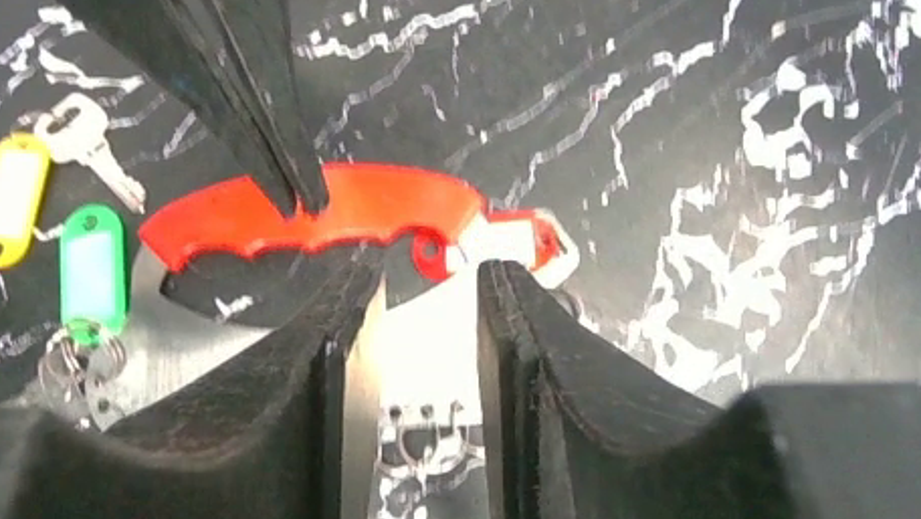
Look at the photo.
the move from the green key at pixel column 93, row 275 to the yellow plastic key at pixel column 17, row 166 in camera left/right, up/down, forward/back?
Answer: 33 millimetres left, then 37 millimetres up, then 12 millimetres forward
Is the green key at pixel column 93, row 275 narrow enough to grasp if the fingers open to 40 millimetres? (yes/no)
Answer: Yes
